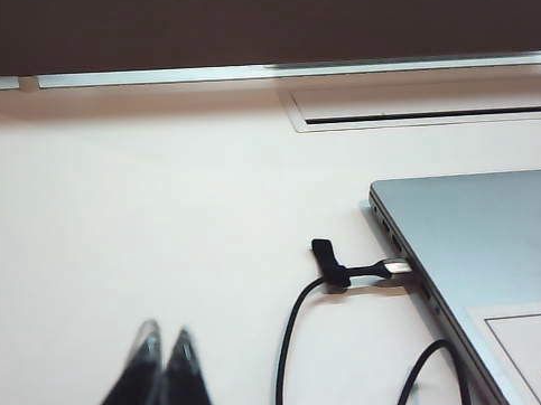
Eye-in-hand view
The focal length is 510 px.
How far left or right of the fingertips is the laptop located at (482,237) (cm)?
Right by 17.8 centimetres.

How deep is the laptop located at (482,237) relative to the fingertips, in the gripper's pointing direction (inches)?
7.8 inches.

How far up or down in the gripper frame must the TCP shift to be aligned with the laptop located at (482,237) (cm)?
Down by 13.2 centimetres.

